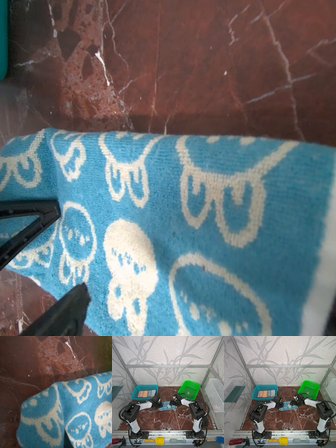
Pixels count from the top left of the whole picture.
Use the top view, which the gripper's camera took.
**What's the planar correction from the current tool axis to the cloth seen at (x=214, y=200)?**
right: 1.4 cm, then up: 4.1 cm

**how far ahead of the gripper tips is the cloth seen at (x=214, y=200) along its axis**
approx. 1.1 cm

